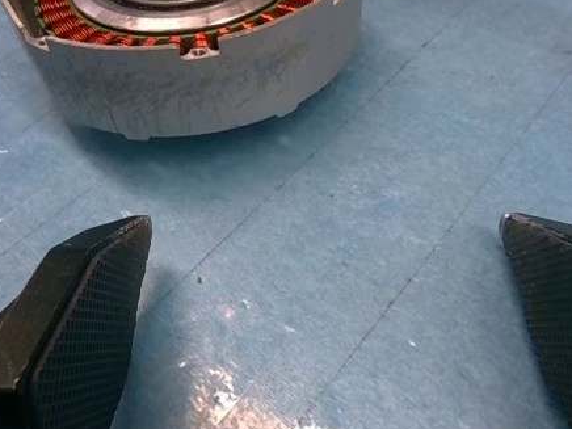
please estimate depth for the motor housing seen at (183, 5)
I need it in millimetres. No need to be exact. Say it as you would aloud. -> one hundred twenty millimetres
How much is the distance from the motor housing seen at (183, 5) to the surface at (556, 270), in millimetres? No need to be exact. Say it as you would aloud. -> ninety-seven millimetres
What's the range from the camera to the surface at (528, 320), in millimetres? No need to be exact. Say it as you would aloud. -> ninety-four millimetres
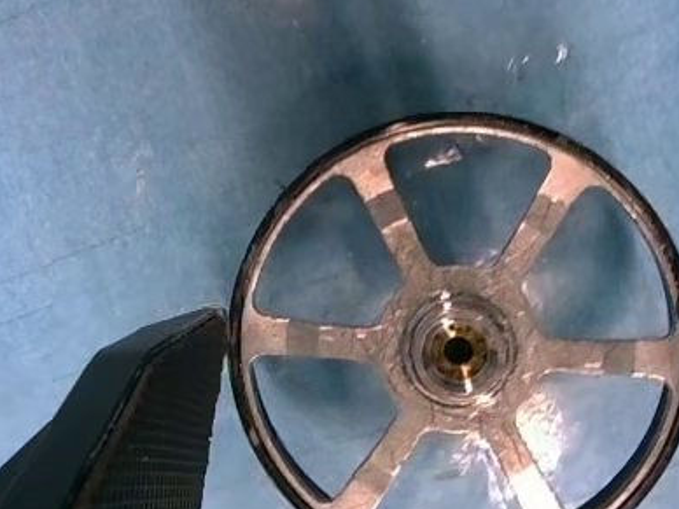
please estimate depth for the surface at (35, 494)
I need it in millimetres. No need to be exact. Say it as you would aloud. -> sixty-four millimetres
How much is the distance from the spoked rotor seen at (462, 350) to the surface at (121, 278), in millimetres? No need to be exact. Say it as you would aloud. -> seventy-seven millimetres
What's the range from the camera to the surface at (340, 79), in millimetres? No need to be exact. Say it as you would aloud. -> one hundred thirty-two millimetres
